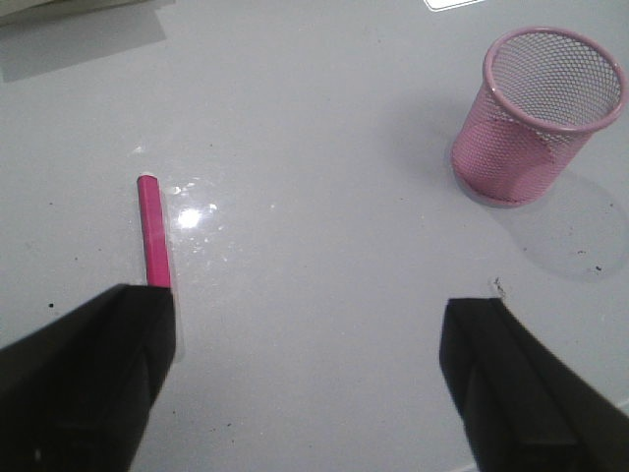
Prompt: am i right that pixel (218, 313) is further from camera than pixel (130, 44)
Response: no

Prompt: Which would the camera see as farther away: pixel (157, 299) or pixel (383, 457)?
Response: pixel (383, 457)

Prompt: Compute the depth of pixel (354, 265) in camera coordinates. I need it in cm.
Response: 35.1 cm

